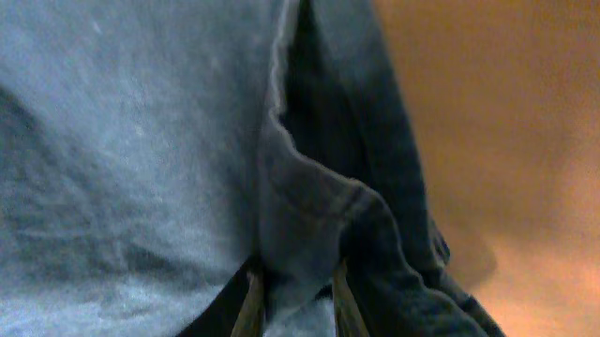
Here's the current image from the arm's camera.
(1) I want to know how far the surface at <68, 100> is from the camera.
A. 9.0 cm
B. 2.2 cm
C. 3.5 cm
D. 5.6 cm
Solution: A
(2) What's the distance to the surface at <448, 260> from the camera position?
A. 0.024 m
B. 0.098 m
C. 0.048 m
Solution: B
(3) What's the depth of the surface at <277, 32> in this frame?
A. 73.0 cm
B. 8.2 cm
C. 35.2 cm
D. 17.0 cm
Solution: B
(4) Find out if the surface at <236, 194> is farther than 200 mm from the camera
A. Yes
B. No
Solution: B
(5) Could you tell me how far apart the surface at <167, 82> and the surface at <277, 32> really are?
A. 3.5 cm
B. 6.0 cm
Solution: A
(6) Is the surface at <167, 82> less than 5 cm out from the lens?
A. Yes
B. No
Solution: B
